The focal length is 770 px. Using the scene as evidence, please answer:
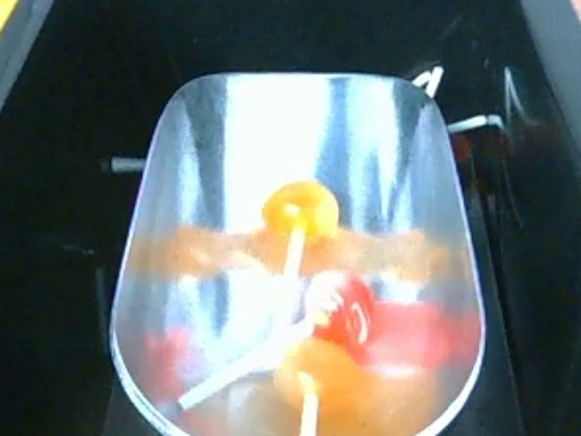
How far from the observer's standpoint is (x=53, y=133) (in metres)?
0.172

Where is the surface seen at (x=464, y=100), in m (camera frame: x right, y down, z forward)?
(0.046, -0.031, 0.207)

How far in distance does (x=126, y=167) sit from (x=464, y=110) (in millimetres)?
92

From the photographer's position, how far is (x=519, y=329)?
16.6cm

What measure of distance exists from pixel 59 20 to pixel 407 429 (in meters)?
0.127

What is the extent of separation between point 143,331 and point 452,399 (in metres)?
0.047

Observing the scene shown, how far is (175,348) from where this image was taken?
11.7 cm

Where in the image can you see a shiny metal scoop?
(225, 192)

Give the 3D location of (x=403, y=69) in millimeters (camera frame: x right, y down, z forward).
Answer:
(32, -41, 217)

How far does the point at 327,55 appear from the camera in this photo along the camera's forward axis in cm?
21.6

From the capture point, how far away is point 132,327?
0.116 metres

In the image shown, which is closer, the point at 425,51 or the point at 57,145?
the point at 57,145

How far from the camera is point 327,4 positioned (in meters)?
0.207

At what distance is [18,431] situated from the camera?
14.6cm

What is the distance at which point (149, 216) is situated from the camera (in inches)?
5.20
